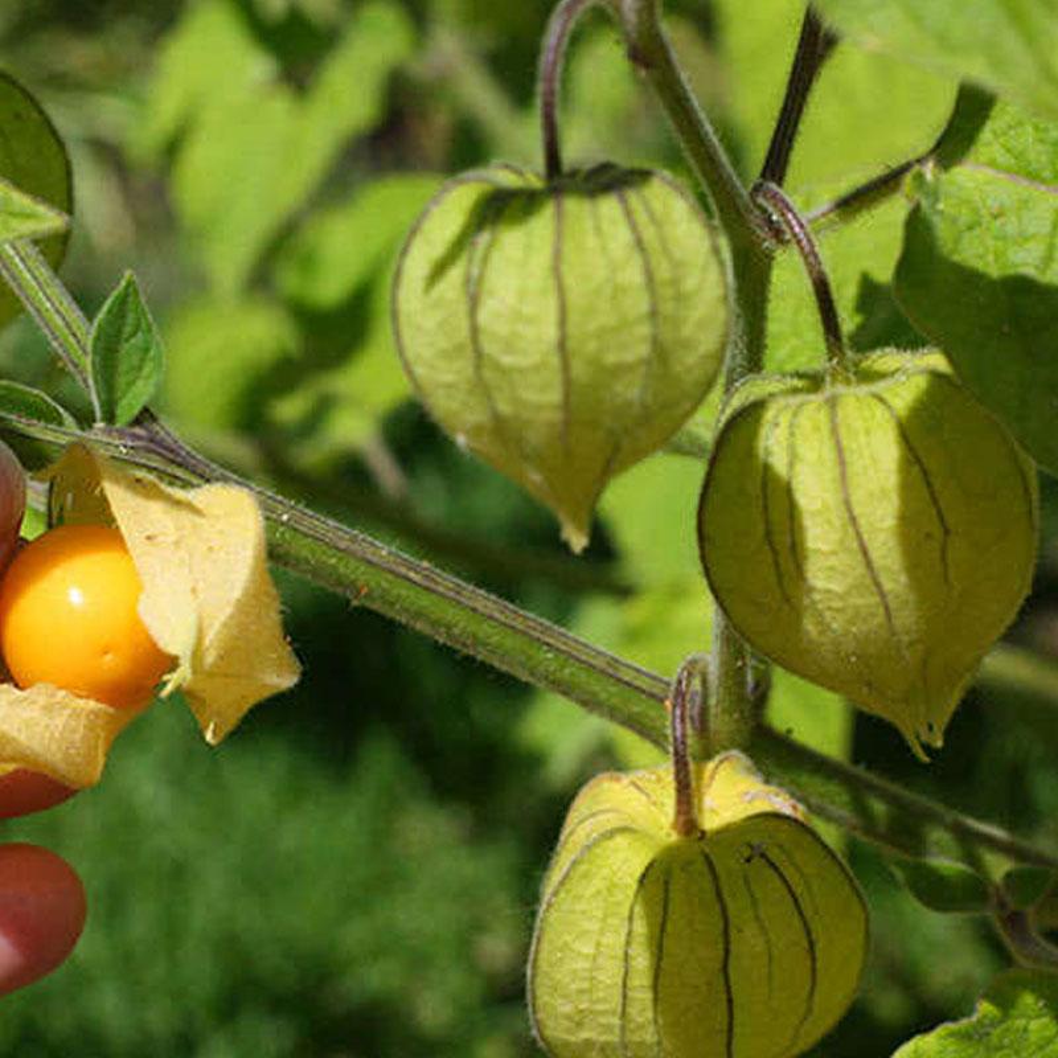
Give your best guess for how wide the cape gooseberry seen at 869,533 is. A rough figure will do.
0.04 metres
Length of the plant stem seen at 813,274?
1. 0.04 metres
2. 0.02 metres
2
